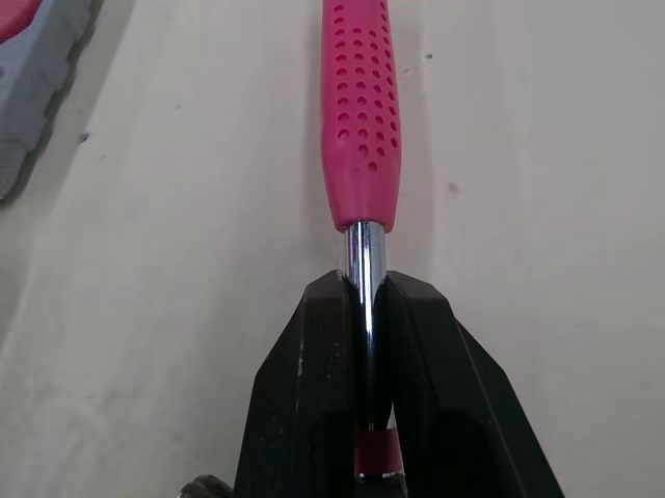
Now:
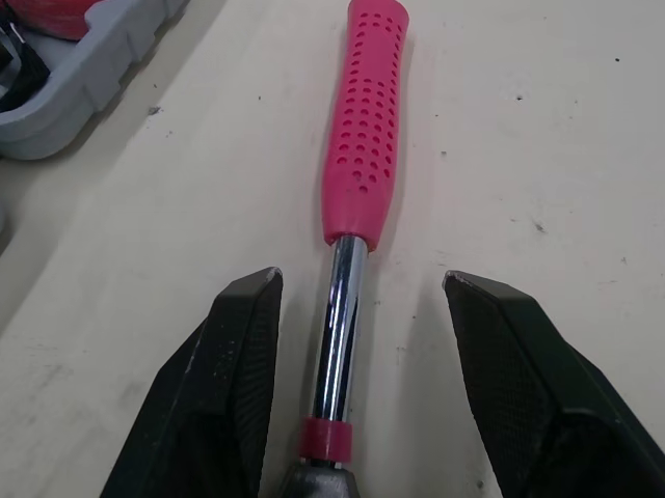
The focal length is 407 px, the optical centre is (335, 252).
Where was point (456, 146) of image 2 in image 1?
hidden
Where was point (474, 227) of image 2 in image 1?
hidden
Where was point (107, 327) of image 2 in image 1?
[81, 343]
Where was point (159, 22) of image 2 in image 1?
[70, 46]
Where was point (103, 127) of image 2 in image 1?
[40, 163]
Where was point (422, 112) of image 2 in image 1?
hidden
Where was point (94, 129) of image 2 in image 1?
[32, 167]
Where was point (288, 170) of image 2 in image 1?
[214, 172]
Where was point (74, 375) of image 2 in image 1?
[62, 388]
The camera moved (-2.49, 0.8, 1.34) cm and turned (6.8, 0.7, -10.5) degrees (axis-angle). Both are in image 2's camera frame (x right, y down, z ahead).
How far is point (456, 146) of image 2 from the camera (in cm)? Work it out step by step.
In image 1: hidden, so can't triangulate
Depth by eye ≈ 14.0 cm
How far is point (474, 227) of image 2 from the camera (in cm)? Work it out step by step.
In image 1: hidden, so can't triangulate
Depth by eye ≈ 12.5 cm
